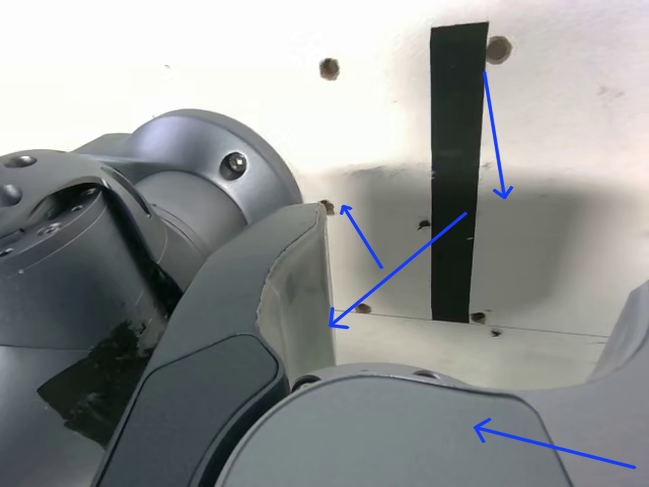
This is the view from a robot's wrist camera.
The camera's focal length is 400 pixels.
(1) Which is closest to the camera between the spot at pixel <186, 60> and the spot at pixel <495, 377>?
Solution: The spot at pixel <186, 60>.
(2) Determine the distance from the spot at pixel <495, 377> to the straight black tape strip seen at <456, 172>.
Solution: 5.5 inches.
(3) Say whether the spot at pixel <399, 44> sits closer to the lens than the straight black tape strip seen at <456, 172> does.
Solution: Yes.
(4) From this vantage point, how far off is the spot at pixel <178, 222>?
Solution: 6.2 inches.
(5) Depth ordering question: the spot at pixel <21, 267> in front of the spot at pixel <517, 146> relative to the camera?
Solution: Yes.
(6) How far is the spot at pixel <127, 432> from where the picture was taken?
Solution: 2.4 inches.
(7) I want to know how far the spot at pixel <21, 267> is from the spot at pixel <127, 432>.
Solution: 2.7 inches.
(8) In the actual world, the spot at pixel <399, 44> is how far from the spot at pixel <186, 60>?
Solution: 3.7 inches.
